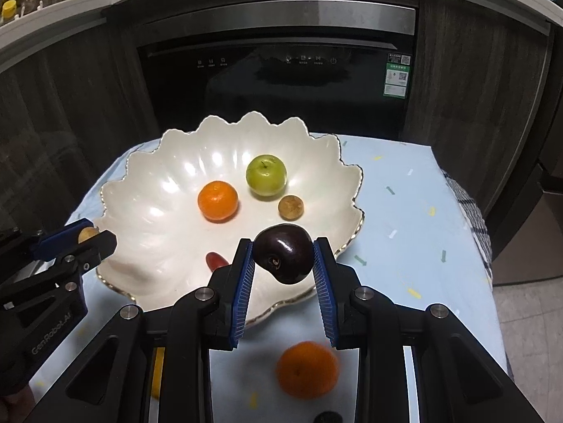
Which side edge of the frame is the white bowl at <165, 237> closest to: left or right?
left
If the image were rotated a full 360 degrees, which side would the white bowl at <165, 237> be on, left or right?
left
